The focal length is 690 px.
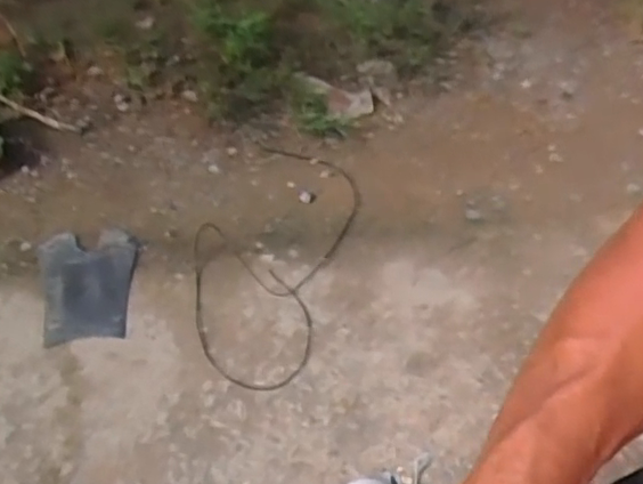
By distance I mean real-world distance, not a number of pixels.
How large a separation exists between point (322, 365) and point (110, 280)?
0.524 m

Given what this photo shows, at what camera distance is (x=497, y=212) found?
69.40 inches

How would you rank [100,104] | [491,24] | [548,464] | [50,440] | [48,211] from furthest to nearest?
[491,24]
[100,104]
[48,211]
[50,440]
[548,464]

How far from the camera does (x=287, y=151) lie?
181.9 centimetres

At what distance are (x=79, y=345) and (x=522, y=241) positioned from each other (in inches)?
42.09

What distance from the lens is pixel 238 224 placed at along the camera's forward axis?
1.706m

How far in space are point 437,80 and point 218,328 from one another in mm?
979

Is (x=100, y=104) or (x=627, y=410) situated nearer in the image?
(x=627, y=410)

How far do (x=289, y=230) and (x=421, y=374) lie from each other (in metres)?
0.487

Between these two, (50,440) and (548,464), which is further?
(50,440)

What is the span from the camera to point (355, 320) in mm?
1552

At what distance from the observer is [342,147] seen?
6.068 ft

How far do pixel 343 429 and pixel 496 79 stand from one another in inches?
47.12

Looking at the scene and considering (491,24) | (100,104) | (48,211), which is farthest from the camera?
(491,24)

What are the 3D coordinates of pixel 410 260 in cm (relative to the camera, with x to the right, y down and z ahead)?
(21.4, 4.5, 164.9)

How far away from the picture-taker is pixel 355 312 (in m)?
1.563

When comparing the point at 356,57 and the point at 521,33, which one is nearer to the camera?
the point at 356,57

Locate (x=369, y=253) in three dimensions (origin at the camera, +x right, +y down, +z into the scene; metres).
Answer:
(0.115, 0.029, 1.643)

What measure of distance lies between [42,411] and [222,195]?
2.157 feet

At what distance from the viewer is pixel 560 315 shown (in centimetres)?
37.0

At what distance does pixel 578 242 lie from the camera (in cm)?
171.6

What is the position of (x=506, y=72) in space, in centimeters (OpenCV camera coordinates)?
(56.3, -51.5, 209.7)

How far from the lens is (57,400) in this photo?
139.8 centimetres
